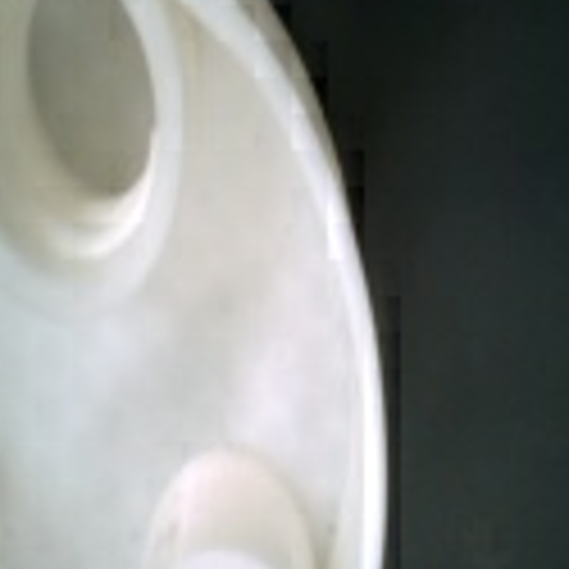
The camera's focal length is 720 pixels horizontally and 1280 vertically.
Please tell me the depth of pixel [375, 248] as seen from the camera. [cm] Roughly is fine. Around 13 cm.
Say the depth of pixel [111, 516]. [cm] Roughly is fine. Roughly 13 cm.
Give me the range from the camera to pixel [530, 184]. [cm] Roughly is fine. I'd estimate 13 cm.
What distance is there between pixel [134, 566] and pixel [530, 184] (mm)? Somewhere around 84 mm.
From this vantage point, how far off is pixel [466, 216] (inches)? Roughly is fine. About 5 in from the camera.
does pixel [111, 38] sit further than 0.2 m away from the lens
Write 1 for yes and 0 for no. 0
